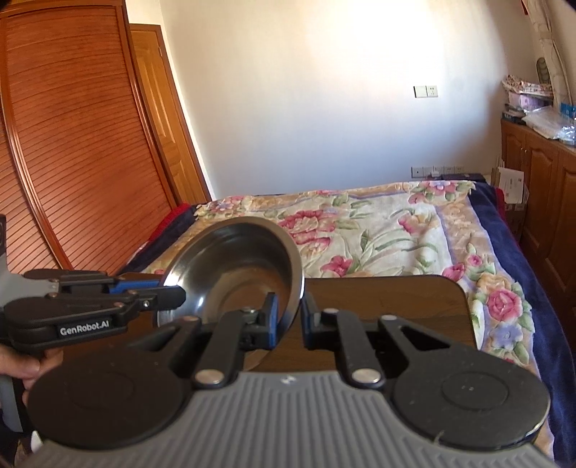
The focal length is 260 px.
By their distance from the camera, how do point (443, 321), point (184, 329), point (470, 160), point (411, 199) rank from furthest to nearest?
point (470, 160) → point (411, 199) → point (443, 321) → point (184, 329)

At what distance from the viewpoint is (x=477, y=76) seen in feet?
3.938

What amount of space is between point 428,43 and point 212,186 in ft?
6.896

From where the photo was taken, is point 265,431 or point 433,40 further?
point 433,40

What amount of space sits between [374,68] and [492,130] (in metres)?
0.937

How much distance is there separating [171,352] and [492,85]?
2.075 m

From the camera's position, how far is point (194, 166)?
83.53 inches

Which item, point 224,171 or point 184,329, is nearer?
point 184,329

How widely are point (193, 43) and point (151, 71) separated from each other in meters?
0.407

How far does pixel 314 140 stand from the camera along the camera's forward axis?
6.045 feet

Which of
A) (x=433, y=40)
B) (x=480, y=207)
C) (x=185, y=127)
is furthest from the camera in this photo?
(x=185, y=127)

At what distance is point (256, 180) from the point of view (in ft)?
7.085

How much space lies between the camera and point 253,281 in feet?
0.607

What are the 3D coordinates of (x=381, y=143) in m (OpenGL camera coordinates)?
(0.631, 0.654, -1.702)

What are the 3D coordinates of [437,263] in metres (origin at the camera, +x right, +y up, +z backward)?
(0.426, -0.075, -0.689)

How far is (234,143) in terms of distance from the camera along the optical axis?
2036 mm

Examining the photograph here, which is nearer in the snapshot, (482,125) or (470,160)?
(482,125)

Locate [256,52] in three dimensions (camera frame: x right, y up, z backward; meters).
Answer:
(-0.252, 1.342, -1.585)

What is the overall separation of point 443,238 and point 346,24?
1.516 meters

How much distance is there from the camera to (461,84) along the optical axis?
4.191 ft

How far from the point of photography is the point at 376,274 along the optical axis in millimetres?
739

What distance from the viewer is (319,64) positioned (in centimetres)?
153.2

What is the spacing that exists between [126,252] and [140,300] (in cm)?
104.8
